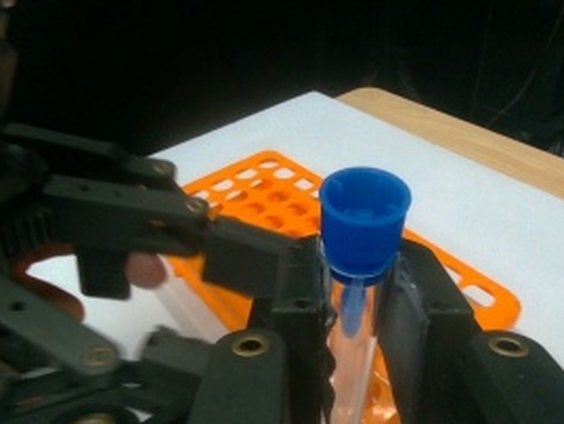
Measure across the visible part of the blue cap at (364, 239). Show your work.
Real span ≈ 2.0 cm
Opposite edges: (364, 166), (364, 286)
Span in pixels = 286 − 166 = 120 px
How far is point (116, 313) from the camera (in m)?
0.326
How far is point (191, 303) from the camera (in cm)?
32.8
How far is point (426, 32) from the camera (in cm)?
144.2
